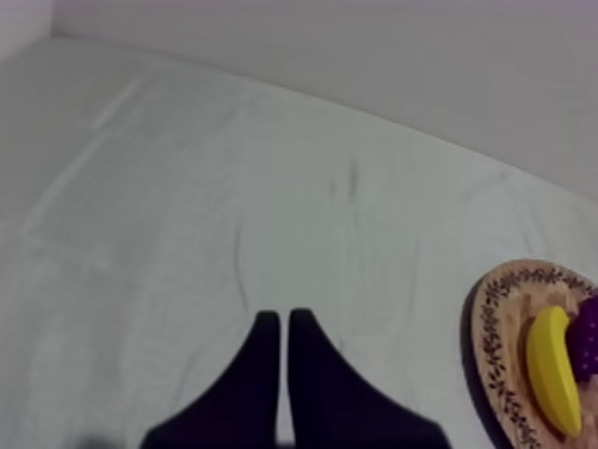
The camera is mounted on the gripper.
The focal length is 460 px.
Seen from the camera, pixel x=140, y=343 lies at a depth of 0.30 m.
Pixel x=436, y=159 sits 0.62 m from the camera.
The distance separating pixel x=54, y=87 and pixel x=584, y=381 is roughly 0.69 m.
The camera depth at pixel x=584, y=381 is 0.37 m.
From the viewpoint of this photo, pixel x=297, y=211 is 0.46 m away.
